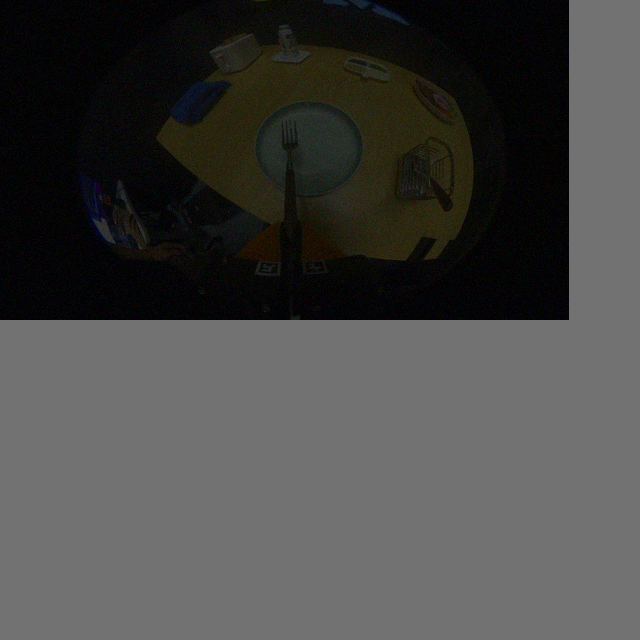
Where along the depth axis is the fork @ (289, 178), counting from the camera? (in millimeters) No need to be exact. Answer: It's 181 mm away.
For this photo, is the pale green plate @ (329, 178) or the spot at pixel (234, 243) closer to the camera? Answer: The pale green plate @ (329, 178), I think.
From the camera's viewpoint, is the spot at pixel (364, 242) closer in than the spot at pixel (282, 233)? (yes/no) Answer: no
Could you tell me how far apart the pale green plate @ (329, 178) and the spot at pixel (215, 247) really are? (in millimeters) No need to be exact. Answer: Estimated: 1378 mm.
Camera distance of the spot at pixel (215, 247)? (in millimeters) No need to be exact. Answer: 1031 mm, roughly.
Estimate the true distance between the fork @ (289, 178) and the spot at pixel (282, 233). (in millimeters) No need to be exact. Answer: Around 84 mm.
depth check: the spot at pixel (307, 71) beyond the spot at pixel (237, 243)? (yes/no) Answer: no
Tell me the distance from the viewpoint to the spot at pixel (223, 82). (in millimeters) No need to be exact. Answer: The depth is 383 mm.
